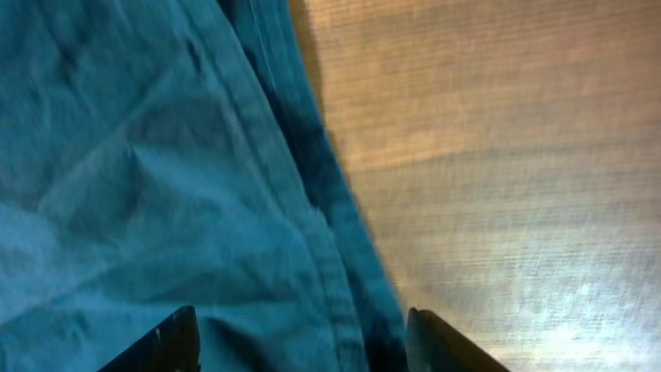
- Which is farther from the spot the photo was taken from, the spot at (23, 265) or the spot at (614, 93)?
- In terms of distance to the camera, between the spot at (23, 265) and the spot at (614, 93) the larger belongs to the spot at (23, 265).
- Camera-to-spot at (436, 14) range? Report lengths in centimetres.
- The distance from the camera to the spot at (436, 14) comes out to 12.6 centimeters.
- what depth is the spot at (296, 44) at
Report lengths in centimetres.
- The spot at (296, 44) is at a depth of 13.0 centimeters.
